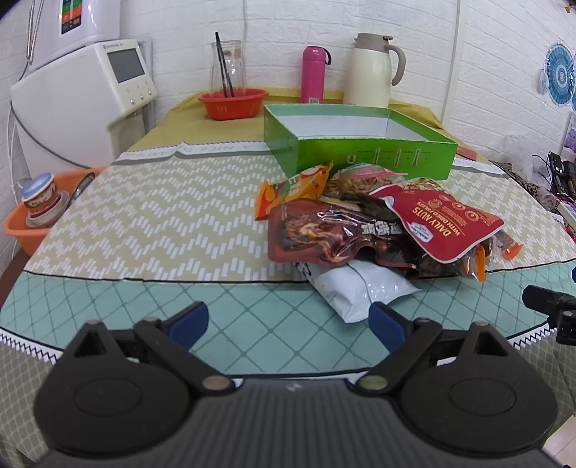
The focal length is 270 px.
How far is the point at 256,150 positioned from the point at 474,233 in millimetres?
365

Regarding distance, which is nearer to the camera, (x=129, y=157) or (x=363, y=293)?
(x=363, y=293)

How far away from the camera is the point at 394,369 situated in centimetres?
6.5

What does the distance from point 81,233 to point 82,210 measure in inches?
2.42

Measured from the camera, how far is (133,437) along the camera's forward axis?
0.035 meters

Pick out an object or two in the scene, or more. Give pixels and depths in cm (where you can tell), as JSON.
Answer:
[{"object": "cream thermos jug", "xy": [374, 68], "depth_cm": 58.3}, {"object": "white appliance", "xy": [86, 97], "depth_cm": 43.7}, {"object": "glass carafe", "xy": [236, 72]}, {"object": "white bag", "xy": [364, 292], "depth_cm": 18.5}, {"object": "pink bottle", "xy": [313, 72], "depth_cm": 62.3}, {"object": "orange bag", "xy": [292, 191], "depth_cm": 28.8}]

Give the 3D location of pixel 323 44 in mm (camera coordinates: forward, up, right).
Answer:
(628, 567, 78)

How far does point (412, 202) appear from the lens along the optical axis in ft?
0.815

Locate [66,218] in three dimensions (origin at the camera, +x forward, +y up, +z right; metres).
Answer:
(0.275, 0.030, -0.327)

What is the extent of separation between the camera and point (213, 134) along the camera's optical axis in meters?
0.516

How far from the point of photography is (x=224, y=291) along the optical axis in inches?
8.30

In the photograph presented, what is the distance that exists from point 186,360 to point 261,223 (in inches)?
8.80

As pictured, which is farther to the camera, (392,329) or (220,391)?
(392,329)

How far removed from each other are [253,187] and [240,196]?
0.027 meters

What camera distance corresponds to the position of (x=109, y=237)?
25.2 centimetres

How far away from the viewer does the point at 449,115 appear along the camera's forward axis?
76.1 cm

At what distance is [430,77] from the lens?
0.686 metres
